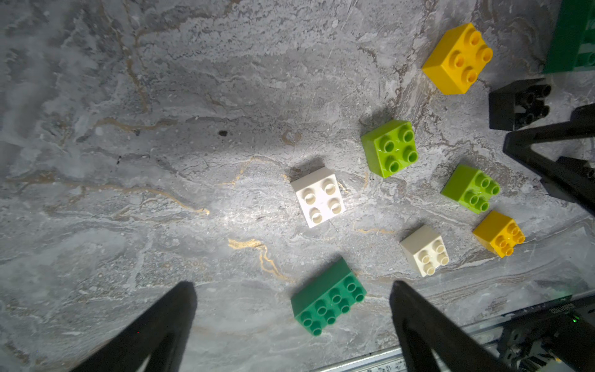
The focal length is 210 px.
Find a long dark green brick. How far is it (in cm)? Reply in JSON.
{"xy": [329, 296], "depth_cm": 18.8}
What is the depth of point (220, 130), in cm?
14.8
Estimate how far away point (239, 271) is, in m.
0.183
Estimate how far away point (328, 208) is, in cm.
16.0
